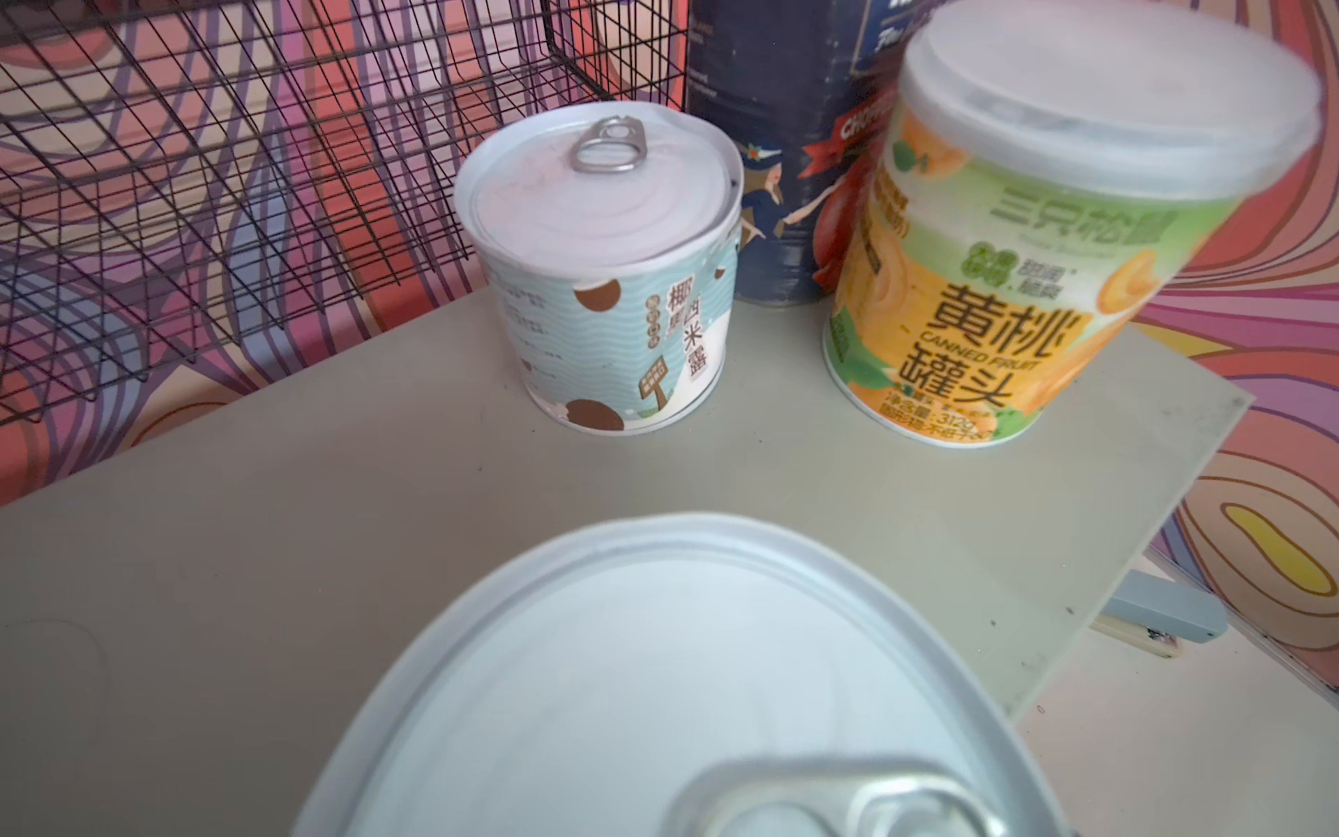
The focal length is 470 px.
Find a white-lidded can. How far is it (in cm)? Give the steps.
Location: (597, 193)
Edges: (501, 309), (739, 215)
Size in the image = √((739 − 501)² + (309 − 215)²) = 256 px
Real size ≈ 6.5 cm
Depth = focal length × real size ÷ size in the image = 470 × 6.5 ÷ 256 = 11.9 cm
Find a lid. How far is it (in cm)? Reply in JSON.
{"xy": [1118, 97], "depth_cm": 8.6}
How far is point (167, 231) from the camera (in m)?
0.270
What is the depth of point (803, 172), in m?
0.142
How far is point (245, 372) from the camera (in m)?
0.338
